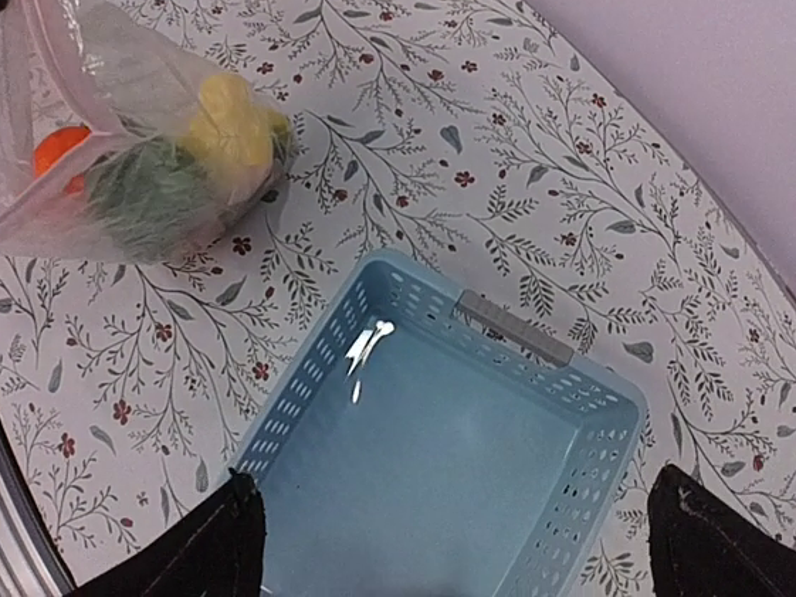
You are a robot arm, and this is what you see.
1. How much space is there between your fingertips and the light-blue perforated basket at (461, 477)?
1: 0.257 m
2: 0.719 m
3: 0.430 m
1
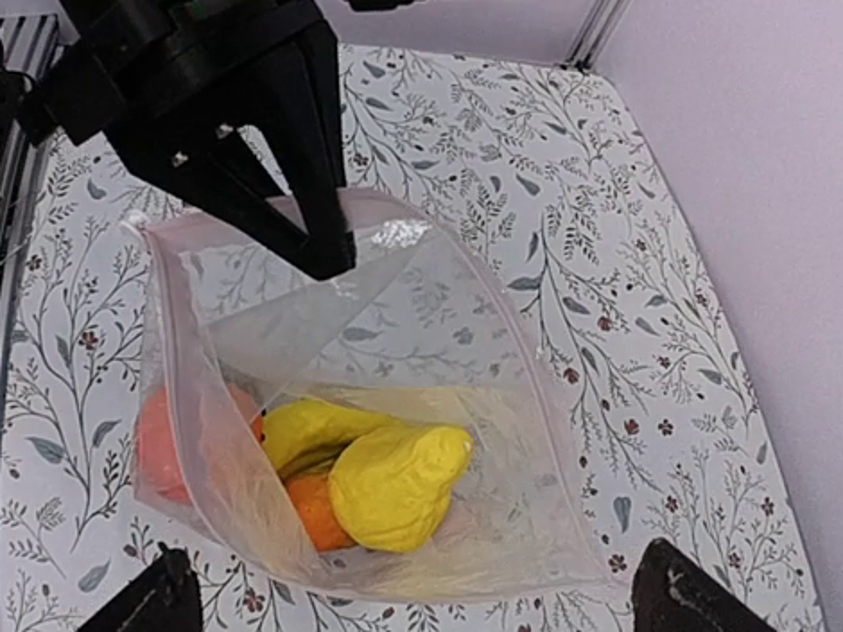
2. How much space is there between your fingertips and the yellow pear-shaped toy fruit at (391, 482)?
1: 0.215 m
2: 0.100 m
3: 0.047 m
1
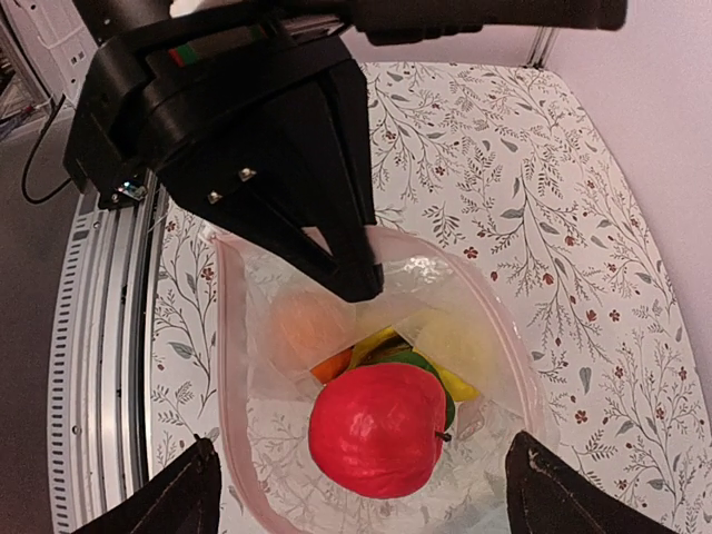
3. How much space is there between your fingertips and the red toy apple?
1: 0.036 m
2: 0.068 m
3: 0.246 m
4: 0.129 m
2
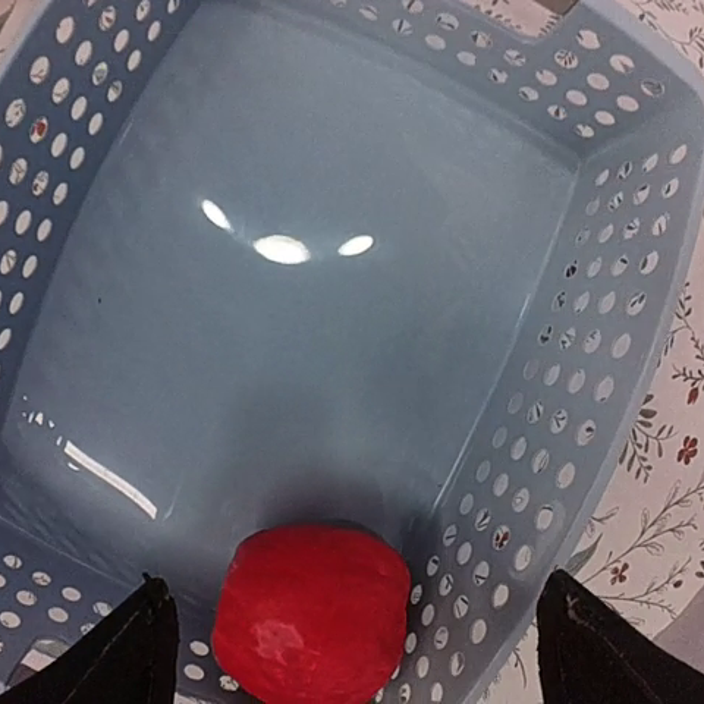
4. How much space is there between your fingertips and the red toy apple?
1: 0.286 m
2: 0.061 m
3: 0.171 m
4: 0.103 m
2
